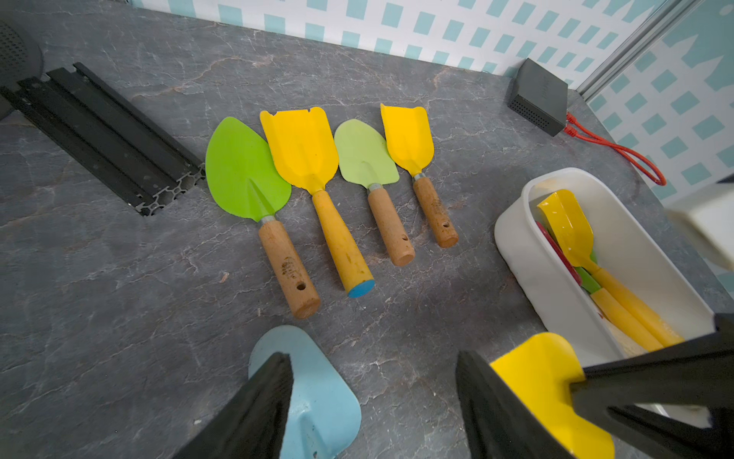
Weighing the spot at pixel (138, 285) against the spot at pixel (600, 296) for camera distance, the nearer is the spot at pixel (138, 285).
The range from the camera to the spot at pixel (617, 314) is 30 cm.
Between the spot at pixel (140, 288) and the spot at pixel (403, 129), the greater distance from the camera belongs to the spot at pixel (403, 129).
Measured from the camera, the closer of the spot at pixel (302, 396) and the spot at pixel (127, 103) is the spot at pixel (302, 396).
